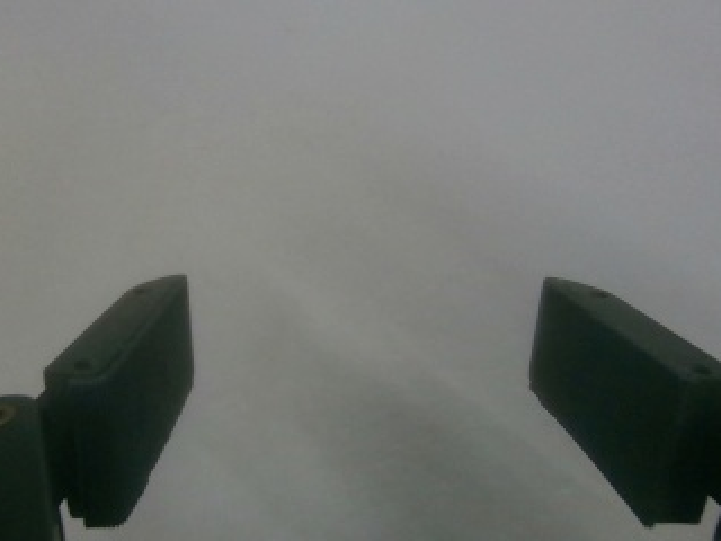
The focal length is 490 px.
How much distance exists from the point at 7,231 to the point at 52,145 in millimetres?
39

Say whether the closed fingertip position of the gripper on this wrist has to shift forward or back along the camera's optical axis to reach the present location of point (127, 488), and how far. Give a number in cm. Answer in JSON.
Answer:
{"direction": "back", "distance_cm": 4.6}

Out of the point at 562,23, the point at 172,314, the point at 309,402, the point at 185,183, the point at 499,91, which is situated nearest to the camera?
the point at 172,314

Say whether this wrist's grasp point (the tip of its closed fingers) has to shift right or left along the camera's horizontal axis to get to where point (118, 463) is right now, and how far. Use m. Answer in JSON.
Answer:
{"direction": "left", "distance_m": 0.032}

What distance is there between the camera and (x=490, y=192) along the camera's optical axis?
175 mm

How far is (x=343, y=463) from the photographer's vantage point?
0.130 meters

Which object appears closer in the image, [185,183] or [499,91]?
[185,183]

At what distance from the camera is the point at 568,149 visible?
0.612 ft

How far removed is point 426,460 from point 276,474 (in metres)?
0.040

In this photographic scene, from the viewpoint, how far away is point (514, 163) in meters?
0.182

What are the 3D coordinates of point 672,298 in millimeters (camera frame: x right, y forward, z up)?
(96, 160, -9)

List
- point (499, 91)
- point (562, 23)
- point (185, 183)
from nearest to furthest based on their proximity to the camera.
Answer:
point (185, 183) < point (499, 91) < point (562, 23)

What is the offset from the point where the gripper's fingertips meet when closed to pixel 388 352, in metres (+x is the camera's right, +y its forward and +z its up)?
(0.009, 0.032, -0.018)

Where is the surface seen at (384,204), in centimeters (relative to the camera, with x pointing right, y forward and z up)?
(0.8, 17.0, 2.3)

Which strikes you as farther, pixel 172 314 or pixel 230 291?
pixel 230 291

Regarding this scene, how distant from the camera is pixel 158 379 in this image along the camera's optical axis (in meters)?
0.078

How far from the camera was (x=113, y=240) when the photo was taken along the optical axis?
15.7cm

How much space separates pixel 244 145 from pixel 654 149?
15.1cm

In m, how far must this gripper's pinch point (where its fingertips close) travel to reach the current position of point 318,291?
0.042

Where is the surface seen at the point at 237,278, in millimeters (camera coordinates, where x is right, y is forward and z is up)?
(-39, 153, -3)

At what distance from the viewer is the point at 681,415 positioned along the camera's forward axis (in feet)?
0.230

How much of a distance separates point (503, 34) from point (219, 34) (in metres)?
0.123

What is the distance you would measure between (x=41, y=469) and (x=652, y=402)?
0.080m

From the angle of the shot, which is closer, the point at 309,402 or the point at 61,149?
the point at 309,402

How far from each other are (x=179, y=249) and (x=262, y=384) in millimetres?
54

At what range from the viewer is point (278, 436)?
131mm

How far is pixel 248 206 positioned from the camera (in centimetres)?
16.7
